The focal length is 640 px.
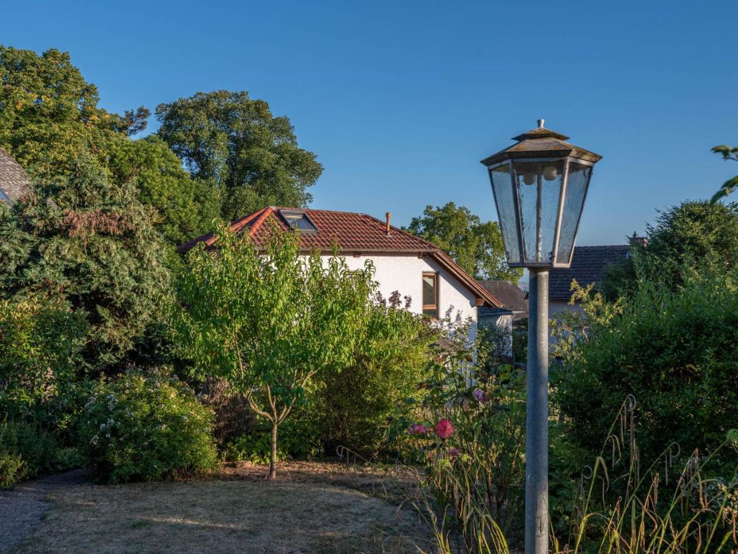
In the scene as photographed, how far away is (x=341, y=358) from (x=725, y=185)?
744 centimetres

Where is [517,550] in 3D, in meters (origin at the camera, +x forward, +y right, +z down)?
(5.83, 1.35, 2.49)

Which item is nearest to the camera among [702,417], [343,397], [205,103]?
[702,417]

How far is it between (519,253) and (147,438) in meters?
7.67

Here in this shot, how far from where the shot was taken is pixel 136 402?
9.48 meters

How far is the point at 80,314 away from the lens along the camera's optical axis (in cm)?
1270

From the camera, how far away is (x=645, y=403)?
517 cm

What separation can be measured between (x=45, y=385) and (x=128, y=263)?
3.72 m

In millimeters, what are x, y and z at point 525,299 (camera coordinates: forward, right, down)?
(41079, 10050, 1433)

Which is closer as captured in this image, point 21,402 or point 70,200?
point 21,402

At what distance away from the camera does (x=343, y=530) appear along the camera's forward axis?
22.1ft

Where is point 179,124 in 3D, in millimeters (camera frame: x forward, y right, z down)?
(38665, -11502, -9221)

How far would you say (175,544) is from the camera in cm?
641

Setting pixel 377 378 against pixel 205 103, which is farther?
pixel 205 103

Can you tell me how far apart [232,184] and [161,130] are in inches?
211

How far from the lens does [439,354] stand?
9.35 metres

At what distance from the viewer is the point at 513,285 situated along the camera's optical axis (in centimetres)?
4755

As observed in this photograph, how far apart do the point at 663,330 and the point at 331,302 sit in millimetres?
4990

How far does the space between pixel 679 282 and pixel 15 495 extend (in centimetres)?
1473

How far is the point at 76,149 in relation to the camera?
26.2 m

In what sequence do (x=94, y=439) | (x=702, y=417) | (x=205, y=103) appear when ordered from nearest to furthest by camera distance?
(x=702, y=417)
(x=94, y=439)
(x=205, y=103)

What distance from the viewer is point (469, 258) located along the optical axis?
45472 mm

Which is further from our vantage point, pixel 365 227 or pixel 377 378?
pixel 365 227
